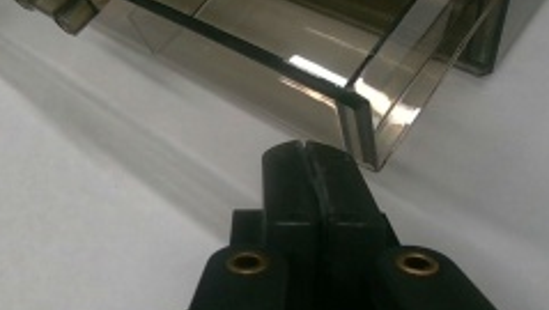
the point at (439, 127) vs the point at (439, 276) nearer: point at (439, 276)
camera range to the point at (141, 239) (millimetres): 159
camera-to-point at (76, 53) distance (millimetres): 213
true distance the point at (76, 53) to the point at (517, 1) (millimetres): 168
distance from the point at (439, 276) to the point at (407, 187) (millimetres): 85
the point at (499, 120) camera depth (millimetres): 156
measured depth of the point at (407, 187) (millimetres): 150
